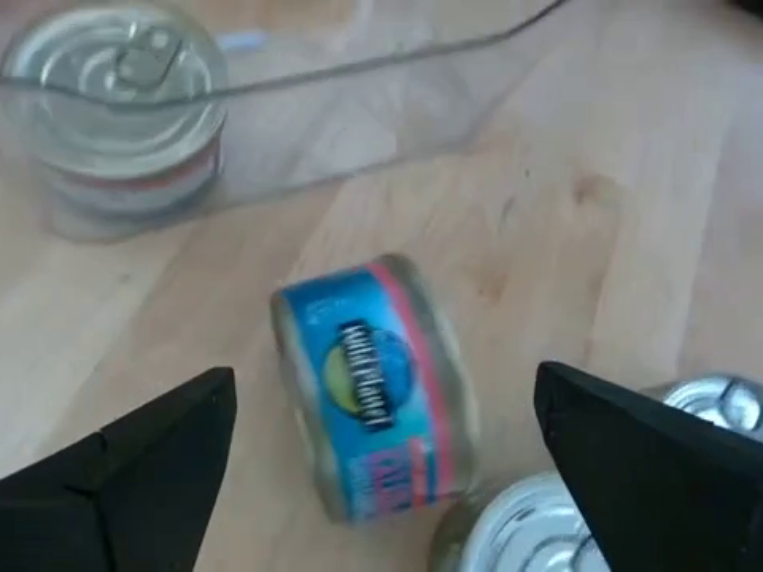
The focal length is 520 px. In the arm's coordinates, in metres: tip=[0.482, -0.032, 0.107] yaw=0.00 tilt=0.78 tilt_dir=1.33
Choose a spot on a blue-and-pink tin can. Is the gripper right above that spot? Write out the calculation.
Blue-and-pink tin can: at (380, 404)
Spot straight below the gripper: (351, 404)
Gap right in the picture ≈ 0.008 m
Gap up in the picture ≈ 0.001 m
Picture right, in the arm's axes = (cos(yaw), sin(yaw)) = (cos(0.00), sin(0.00)) = (1.000, 0.000)
Picture up, in the arm's axes = (-sin(yaw), cos(yaw)) = (0.000, 1.000)
Move = gap right * picture right + gap up * picture up = 0.008 * (1.000, 0.000) + 0.001 * (0.000, 1.000) = (0.008, 0.001) m
New position = tip + move = (0.482, -0.032) + (0.008, 0.001) = (0.490, -0.031) m
Length of the move = sqrt(0.008^2 + 0.001^2) = 0.008 m
Lined up (within 0.02 m)? 0.008 < 0.02, so yes
